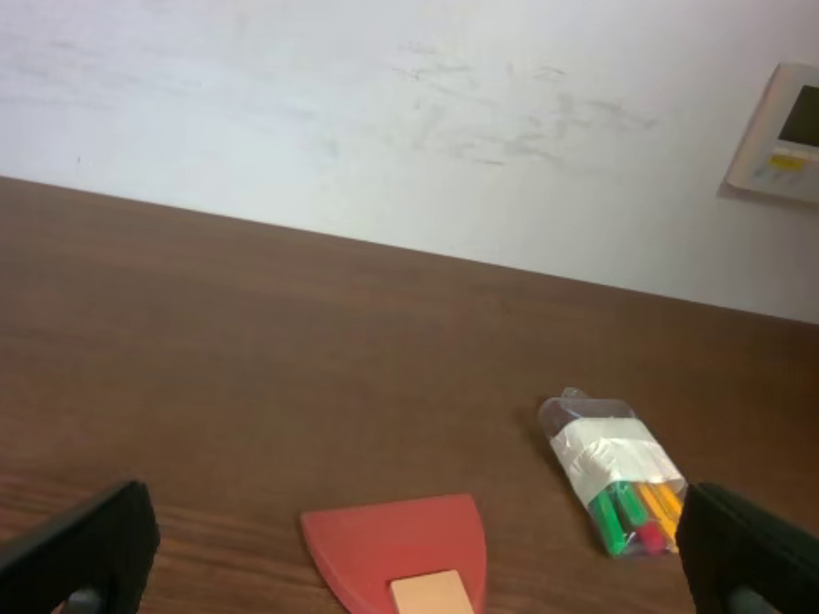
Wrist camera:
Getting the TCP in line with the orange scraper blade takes 2.0 cm left and 15.4 cm down.
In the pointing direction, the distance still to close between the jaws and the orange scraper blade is 13.1 cm.
